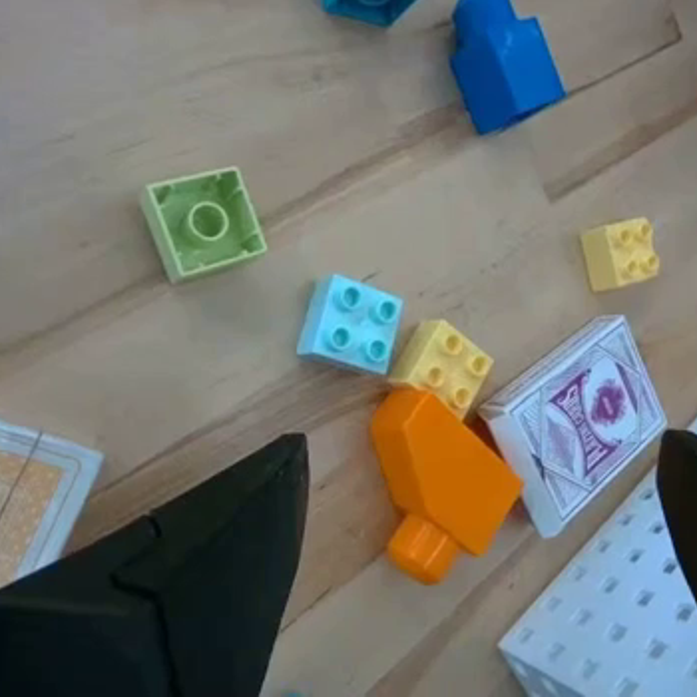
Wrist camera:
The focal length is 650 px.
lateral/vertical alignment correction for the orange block 6 mm left, then 80 mm down
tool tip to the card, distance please 207 mm
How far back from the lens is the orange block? 251 mm
